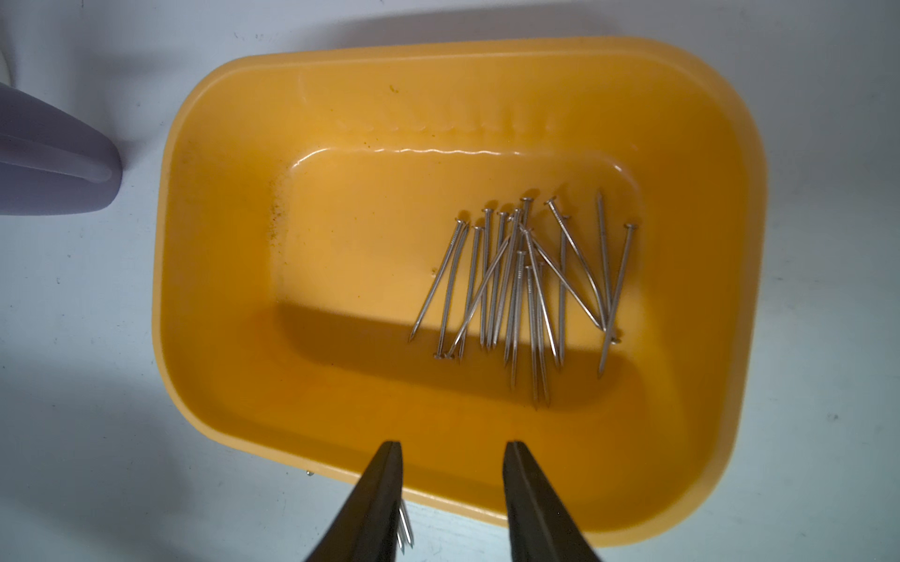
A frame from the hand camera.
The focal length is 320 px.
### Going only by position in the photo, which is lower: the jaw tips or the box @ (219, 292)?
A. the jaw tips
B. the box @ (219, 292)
A

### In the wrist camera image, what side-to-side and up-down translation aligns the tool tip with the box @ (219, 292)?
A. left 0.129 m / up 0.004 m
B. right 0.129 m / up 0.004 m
A

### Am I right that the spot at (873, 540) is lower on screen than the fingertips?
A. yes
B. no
A

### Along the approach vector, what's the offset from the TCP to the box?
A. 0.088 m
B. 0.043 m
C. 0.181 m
A

